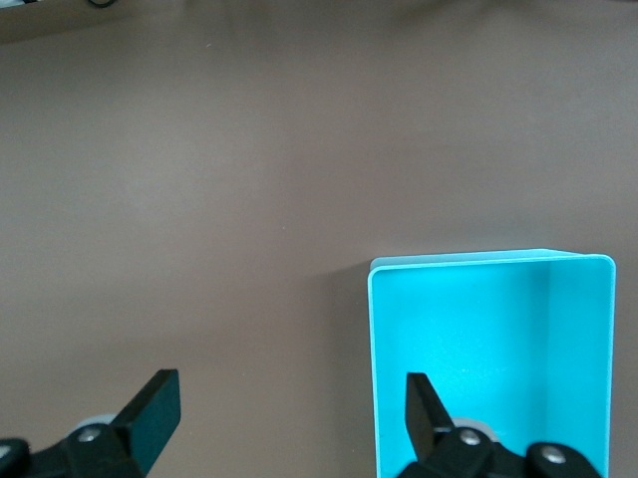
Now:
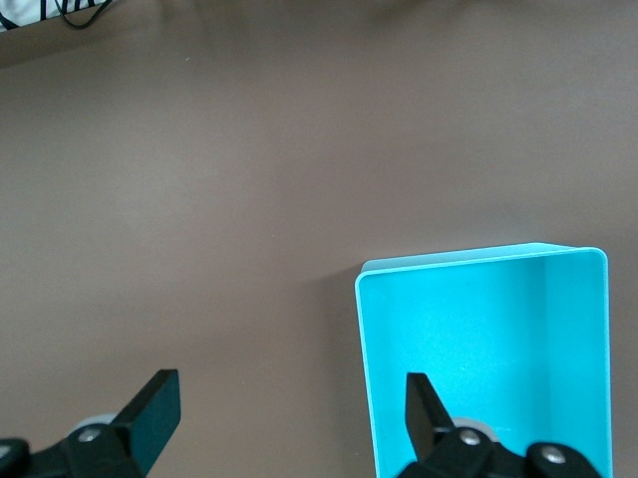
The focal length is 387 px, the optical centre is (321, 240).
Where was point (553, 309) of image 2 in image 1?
[557, 314]
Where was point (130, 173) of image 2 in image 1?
[141, 157]
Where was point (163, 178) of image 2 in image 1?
[175, 164]
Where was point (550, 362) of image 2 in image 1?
[551, 368]
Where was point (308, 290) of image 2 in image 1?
[315, 284]
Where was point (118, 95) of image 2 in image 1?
[134, 76]
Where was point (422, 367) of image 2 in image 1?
[424, 367]
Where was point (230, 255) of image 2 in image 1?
[239, 245]
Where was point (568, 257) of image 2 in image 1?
[576, 263]
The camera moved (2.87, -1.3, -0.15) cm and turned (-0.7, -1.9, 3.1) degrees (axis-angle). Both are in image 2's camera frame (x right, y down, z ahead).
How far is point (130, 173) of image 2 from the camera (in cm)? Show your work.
In image 1: (141, 157)
Lens distortion: small
Corrected for the turn = (141, 157) rotated by (0.7, 1.9, -3.1) degrees = (152, 163)
Disparity in x = 152 - 130 = 22 px
Pixels from centre = 152 - 321 = -169 px
Depth = (focal length * move right - pixels from centre * move ahead) / disparity = (387 * 2.87 - (-169) * (-0.15)) / 22 = (1110.69 - 25.35) / 22 = 1085.34 / 22 = 49.3 cm
